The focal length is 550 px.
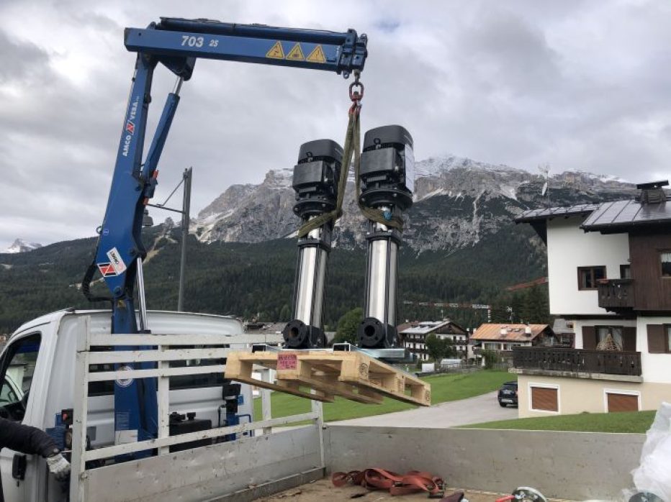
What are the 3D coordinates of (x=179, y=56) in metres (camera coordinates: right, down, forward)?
(-2.02, -2.53, 7.12)

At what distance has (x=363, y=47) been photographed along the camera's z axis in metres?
5.95

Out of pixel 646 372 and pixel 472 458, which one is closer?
pixel 472 458

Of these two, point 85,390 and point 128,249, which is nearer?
point 85,390

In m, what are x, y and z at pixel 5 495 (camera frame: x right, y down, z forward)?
(-2.66, 1.97, 4.41)

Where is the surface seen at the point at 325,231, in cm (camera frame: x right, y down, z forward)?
(-10, -19, 537)

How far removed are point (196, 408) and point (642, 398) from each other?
25.2 metres

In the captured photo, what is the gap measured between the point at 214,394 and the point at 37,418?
6.34 feet

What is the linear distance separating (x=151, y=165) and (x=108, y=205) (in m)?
0.70

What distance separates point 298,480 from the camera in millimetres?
5344

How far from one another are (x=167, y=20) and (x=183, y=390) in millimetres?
4693

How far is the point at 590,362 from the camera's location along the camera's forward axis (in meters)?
26.8

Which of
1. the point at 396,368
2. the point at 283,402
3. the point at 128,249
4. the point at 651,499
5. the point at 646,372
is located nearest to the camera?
the point at 651,499

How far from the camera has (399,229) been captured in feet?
17.1

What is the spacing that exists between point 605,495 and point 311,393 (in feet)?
8.63

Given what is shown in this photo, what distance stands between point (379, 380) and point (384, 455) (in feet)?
4.32

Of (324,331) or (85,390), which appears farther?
(324,331)

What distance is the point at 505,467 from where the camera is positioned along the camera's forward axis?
187 inches

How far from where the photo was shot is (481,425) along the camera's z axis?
19844 mm

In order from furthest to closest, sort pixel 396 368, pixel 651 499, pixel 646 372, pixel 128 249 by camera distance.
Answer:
pixel 646 372 > pixel 128 249 > pixel 396 368 > pixel 651 499

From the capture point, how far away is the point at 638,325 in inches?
1011

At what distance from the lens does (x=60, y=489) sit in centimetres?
422

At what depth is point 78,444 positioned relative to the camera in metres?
3.73
